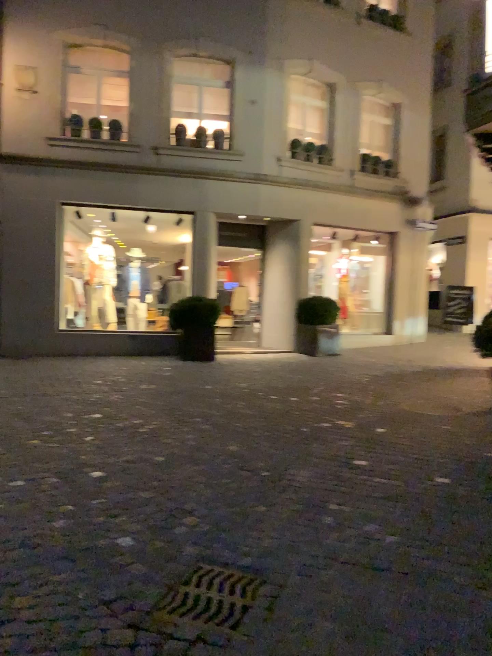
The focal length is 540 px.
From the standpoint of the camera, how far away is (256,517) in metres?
3.23

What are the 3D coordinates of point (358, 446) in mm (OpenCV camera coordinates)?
(963, 1059, 4598)

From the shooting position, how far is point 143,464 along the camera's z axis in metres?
4.04

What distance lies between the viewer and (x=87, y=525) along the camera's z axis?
3021mm

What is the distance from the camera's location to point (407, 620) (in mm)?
2230

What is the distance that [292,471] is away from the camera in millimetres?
4004

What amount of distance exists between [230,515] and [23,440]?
6.56 ft

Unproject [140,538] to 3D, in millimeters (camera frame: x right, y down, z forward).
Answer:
(-559, 1167, 2916)

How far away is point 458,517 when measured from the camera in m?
3.23

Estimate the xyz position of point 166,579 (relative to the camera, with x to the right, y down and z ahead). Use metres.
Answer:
(-0.37, 1.21, 2.54)

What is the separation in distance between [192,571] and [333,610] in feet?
2.30

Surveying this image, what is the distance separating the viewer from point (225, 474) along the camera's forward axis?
392 centimetres

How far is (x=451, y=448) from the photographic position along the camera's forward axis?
14.9ft

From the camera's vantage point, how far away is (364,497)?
3547 mm

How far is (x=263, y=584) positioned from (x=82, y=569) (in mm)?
863
